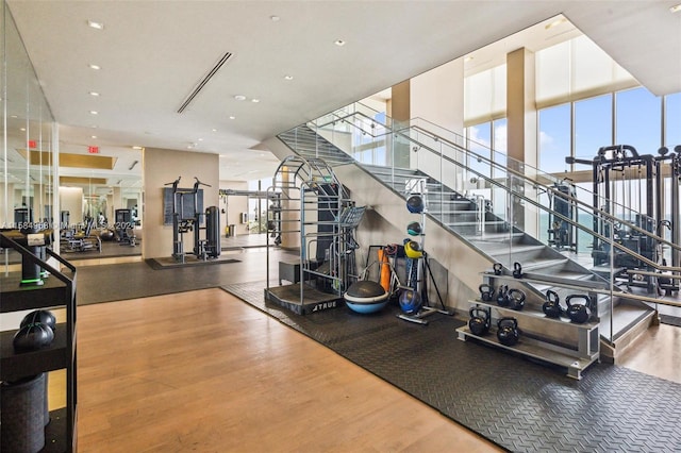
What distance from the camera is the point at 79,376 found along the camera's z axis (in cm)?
307

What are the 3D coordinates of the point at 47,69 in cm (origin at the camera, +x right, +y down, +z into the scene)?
(-405, -217, 470)

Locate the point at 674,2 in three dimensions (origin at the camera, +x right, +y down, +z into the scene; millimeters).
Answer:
(3309, -2222, 3373)

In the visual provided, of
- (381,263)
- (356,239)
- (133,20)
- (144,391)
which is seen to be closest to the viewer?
(144,391)

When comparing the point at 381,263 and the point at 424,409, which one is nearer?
the point at 424,409

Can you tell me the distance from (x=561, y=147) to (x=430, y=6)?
28.7ft

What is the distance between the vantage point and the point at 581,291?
3.63 metres

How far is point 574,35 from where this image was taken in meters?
9.61

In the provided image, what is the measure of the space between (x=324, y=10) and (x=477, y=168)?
3465 millimetres

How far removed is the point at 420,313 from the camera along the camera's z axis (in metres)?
4.88

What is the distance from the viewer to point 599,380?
3.00 metres

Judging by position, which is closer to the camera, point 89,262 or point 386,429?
point 386,429

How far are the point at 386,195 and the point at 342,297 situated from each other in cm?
184

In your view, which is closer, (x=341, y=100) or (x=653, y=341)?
(x=653, y=341)

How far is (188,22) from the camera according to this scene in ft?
11.7

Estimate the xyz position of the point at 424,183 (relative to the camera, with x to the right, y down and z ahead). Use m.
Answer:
(1.39, -0.72, 5.65)

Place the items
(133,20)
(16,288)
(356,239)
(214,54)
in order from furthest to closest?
1. (356,239)
2. (214,54)
3. (133,20)
4. (16,288)

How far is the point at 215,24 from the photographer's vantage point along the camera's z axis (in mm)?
3631

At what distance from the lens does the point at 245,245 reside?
47.4 ft

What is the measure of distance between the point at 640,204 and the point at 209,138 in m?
9.83

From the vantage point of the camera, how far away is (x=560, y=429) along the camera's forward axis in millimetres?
2334

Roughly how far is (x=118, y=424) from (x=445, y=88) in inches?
364

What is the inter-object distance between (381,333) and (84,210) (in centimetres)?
1688
